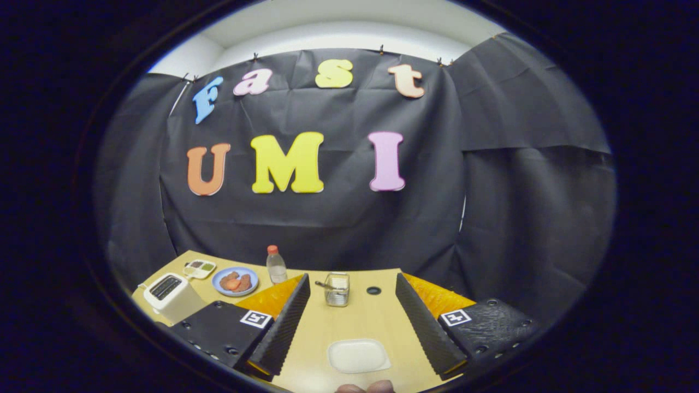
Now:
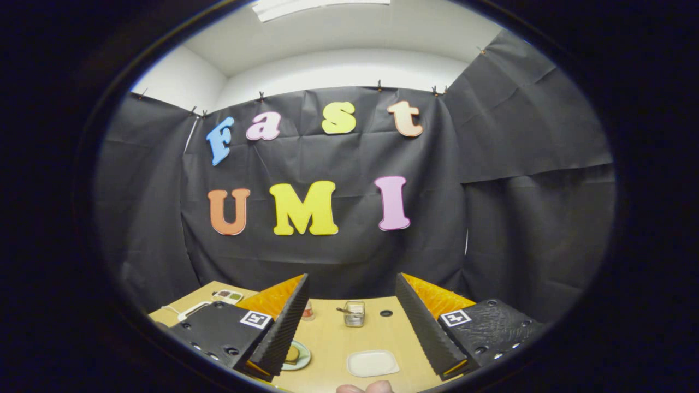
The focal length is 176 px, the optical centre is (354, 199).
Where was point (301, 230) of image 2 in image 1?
[282, 187]
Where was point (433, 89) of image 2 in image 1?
[438, 60]
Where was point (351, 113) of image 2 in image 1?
[349, 70]
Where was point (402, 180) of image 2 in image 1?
[398, 137]
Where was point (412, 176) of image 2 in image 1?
[409, 135]
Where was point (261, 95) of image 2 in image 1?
[255, 56]
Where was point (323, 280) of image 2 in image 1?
[303, 246]
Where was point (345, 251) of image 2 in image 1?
[330, 213]
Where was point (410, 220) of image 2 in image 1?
[405, 181]
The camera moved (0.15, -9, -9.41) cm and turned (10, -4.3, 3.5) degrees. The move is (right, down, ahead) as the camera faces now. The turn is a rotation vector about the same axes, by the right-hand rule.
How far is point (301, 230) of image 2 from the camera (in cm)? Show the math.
Same point in image 1: (282, 187)
Lens distortion: small
Without the rotation = (282, 187) rotated by (-10, 4.3, -3.5) degrees = (297, 222)
Shift in y = 222 - 230 = -8 px, too small to triangulate
Estimated depth ≈ 88.3 cm
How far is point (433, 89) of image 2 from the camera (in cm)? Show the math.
Same point in image 1: (438, 60)
Lens distortion: too large to triangulate
Estimated depth ≈ 90.3 cm
